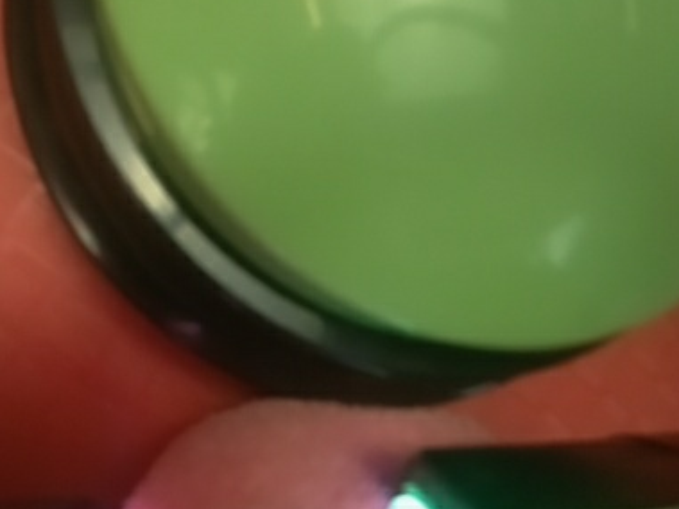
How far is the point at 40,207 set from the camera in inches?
3.05

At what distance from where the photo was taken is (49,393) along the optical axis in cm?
7.5

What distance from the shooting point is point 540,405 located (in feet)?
0.325

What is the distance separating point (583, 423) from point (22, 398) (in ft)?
0.294

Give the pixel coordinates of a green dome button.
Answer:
(429, 88)

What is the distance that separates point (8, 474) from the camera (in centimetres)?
7.2

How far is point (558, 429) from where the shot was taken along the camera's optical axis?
100mm

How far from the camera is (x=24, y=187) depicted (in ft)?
0.253

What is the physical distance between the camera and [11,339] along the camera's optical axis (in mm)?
74

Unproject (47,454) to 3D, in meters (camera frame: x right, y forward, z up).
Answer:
(-0.040, 0.074, -0.027)

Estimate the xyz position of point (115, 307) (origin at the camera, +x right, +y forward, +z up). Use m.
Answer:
(-0.031, 0.079, -0.007)

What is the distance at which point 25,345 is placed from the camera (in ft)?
0.246
